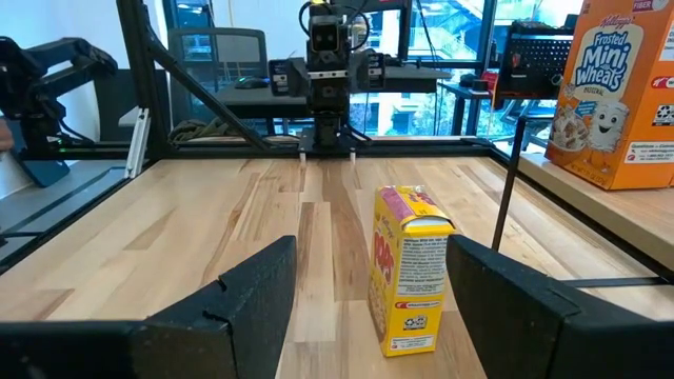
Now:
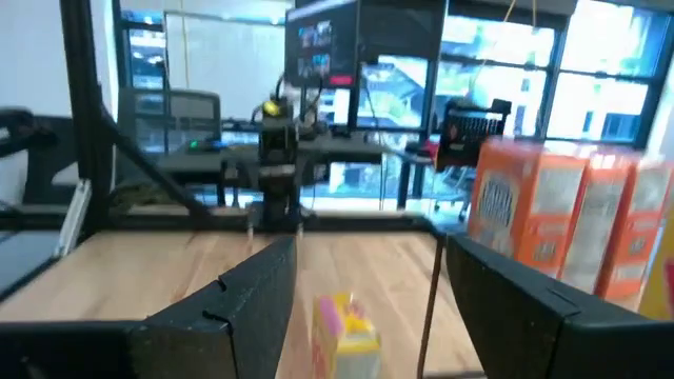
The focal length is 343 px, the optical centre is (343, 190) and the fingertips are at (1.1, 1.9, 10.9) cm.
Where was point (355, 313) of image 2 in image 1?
[423, 201]
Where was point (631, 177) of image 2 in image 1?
out of view
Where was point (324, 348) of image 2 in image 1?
[389, 236]
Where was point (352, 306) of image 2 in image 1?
[418, 196]
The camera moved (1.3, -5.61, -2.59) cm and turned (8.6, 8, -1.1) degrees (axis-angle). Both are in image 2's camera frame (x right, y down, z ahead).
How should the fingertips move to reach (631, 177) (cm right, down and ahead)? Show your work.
Same point in image 1: out of view, so can't triangulate
Depth by eye ≈ 26.1 cm
Right of the camera ≈ 22.2 cm
Down from the camera ≈ -1.0 cm
From the fingertips = (right, down, depth) - fingertips = (22.2, -1.0, 26.1) - (1.1, 1.9, 10.9) = (21.1, -2.9, 15.2) cm
Between the fingers? no
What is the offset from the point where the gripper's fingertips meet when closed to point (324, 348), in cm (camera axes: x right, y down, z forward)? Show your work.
Same point in image 1: (389, 236)
Lens distortion: small
Without the rotation = (389, 236) rotated by (-8.6, -8, 1.1) degrees = (340, 290)
Shift in y = 290 - 348 = -58 px
Pixels from centre = 290 - 190 = 100 px
Depth = (focal length × move down - pixels from centre × move ahead) / shift = (343 × (-5.61) - 100 × (-2.59)) / (-58) = (-1924.23 - (-259)) / (-58) = -1665.23 / (-58) = 28.7 cm
Right of the camera ≈ -1.6 cm
Down from the camera ≈ 13.4 cm
From the fingertips = (right, down, depth) - fingertips = (-1.6, 13.4, 28.7) - (1.1, 1.9, 10.9) = (-2.7, 11.5, 17.8) cm
Between the fingers? no
